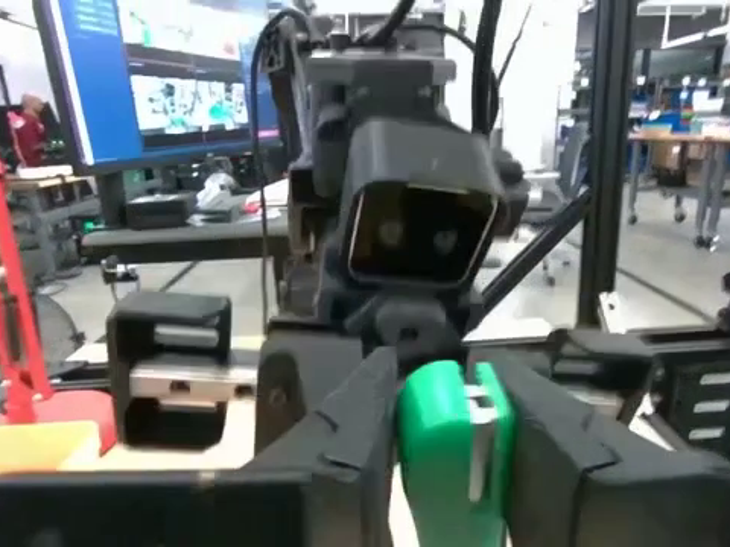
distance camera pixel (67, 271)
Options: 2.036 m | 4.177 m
4.177 m
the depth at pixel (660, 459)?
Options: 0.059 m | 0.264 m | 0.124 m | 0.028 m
0.059 m
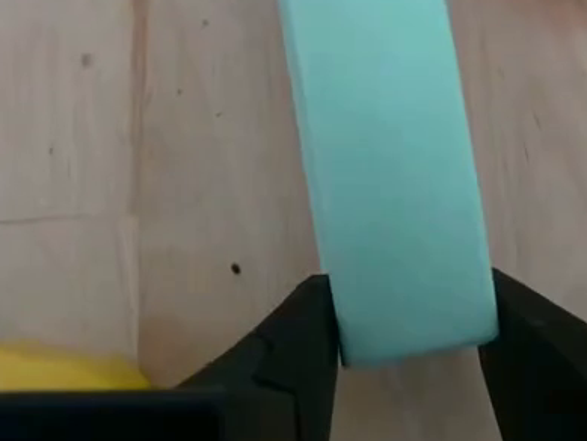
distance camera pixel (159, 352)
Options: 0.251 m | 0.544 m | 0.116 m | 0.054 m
0.116 m
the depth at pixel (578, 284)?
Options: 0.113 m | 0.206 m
0.113 m
